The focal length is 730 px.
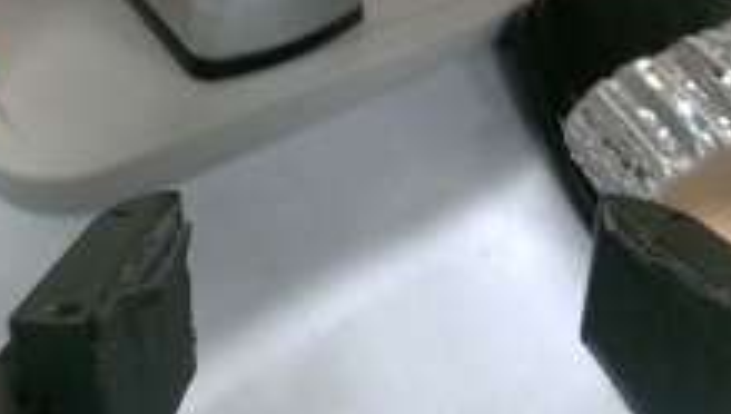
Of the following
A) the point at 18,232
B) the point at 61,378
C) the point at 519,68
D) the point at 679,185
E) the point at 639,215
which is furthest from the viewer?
the point at 519,68

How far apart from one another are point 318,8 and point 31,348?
0.118 metres

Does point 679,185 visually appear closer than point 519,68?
Yes

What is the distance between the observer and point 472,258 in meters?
0.163

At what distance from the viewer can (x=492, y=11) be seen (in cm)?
19.7

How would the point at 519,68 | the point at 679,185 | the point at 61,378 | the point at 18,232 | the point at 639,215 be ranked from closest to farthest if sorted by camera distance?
1. the point at 61,378
2. the point at 639,215
3. the point at 18,232
4. the point at 679,185
5. the point at 519,68

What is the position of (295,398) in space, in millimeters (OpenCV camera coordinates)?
(-14, 37, 136)

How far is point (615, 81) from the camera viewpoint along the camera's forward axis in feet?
0.534

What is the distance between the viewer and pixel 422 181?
6.81 inches

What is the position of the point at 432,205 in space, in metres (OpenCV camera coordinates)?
(0.015, 0.000, 0.169)

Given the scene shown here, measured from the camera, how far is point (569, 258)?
0.168 m

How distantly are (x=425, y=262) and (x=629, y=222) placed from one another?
0.066 m

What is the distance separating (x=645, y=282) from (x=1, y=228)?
0.404 feet

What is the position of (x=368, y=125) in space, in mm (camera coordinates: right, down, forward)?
(1, -20, 181)

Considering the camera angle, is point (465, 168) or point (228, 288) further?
point (465, 168)

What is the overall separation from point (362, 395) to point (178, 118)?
0.235ft

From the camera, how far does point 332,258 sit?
0.156 m

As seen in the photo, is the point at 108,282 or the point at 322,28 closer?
the point at 108,282

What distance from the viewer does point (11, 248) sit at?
5.66 inches

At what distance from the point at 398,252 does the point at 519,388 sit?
39 millimetres

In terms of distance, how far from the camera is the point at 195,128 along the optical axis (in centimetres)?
15.7

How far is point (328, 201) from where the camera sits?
0.540 ft

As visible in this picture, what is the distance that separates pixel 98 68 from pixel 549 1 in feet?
0.371
